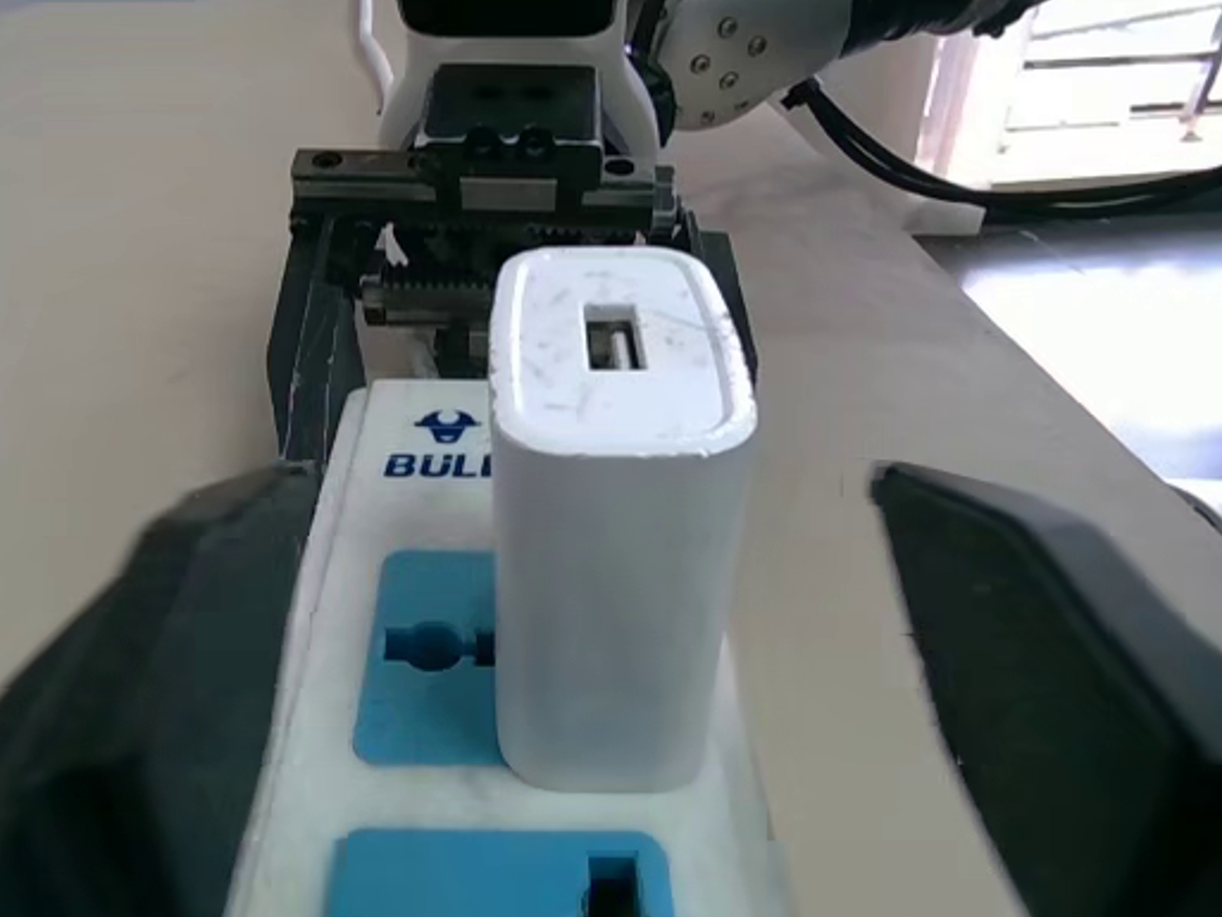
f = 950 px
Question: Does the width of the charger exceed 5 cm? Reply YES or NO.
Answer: NO

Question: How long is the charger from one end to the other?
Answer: 5.9 cm

